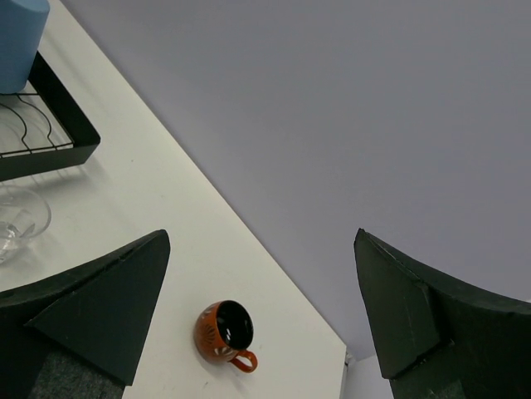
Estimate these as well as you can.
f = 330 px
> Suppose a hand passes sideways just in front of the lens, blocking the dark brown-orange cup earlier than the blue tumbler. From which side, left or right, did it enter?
right
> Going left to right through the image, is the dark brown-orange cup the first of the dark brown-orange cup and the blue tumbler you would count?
no
